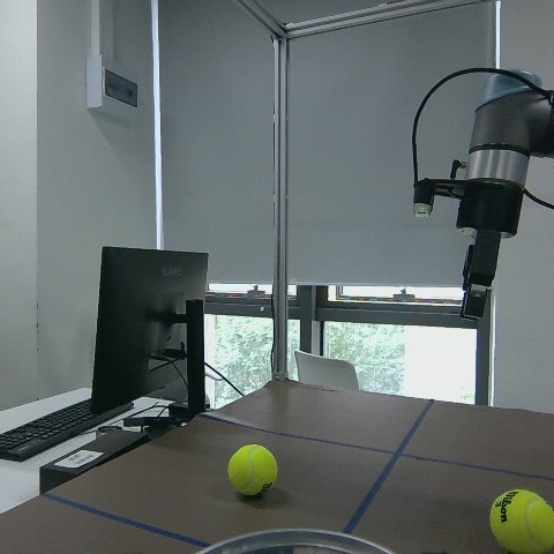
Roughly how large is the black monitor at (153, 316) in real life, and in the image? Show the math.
Real span ≈ 31.6 cm
Edges: (148, 394), (158, 250)
Span in pixels = √((158 - 148)² + (394 - 250)²) = 144 px
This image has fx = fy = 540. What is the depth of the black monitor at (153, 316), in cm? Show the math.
Depth = focal length × real span / span in pixels = 540 × 31.6 / 144 = 118.5 cm
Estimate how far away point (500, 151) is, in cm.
66.9
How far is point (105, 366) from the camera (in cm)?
100.2
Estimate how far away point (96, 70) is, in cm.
249.2
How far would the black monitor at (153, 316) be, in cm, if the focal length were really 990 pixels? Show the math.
Depth = focal length × real span / span in pixels = 990 × 31.6 / 144 = 217.2 cm
